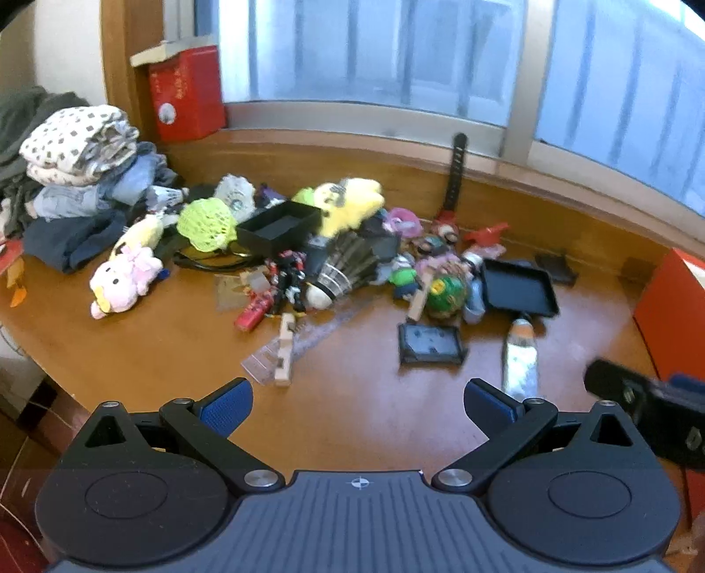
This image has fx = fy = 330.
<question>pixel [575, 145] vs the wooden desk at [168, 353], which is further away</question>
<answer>Probably pixel [575, 145].</answer>
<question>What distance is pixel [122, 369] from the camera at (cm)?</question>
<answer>Its depth is about 27.4 cm.</answer>
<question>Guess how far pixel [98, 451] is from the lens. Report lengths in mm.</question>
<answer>Looks like 54 mm.</answer>
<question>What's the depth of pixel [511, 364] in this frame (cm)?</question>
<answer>Pixel [511, 364] sits about 29.2 cm away.</answer>
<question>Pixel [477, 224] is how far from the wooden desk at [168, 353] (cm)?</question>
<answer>Around 44.1 cm, point to point.</answer>
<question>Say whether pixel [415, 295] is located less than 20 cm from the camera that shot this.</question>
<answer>No</answer>
